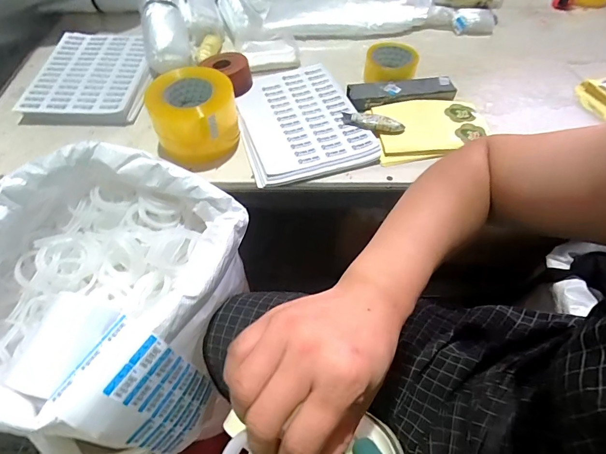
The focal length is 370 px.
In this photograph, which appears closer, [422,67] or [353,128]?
[353,128]

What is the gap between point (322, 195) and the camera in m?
0.628

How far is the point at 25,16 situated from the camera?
0.897 metres

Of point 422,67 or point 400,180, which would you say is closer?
point 400,180

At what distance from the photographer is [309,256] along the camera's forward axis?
115.4cm

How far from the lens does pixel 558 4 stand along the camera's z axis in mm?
897

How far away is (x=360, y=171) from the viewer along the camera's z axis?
62.0 cm

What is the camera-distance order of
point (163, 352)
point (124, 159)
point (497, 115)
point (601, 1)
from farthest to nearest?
point (601, 1), point (497, 115), point (124, 159), point (163, 352)

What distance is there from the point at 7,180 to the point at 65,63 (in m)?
0.395

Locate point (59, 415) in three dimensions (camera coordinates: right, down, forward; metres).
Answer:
(-0.239, 0.185, 0.362)

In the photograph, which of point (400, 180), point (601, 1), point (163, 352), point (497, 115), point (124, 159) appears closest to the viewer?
point (163, 352)

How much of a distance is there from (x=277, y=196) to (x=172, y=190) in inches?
6.83

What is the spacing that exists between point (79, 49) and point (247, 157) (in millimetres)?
496

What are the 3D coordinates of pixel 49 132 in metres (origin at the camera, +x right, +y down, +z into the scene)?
(-0.466, -0.174, 0.679)

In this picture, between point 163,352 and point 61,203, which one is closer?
point 163,352

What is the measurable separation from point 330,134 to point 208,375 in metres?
0.436

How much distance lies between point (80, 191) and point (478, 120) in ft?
2.313

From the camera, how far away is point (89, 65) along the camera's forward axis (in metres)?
0.763

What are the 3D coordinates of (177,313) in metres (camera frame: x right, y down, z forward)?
(-0.145, 0.100, 0.427)

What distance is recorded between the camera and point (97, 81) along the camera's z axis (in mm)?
728

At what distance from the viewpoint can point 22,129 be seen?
2.250ft

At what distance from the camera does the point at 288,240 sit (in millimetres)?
1124

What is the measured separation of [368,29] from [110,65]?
1.881ft
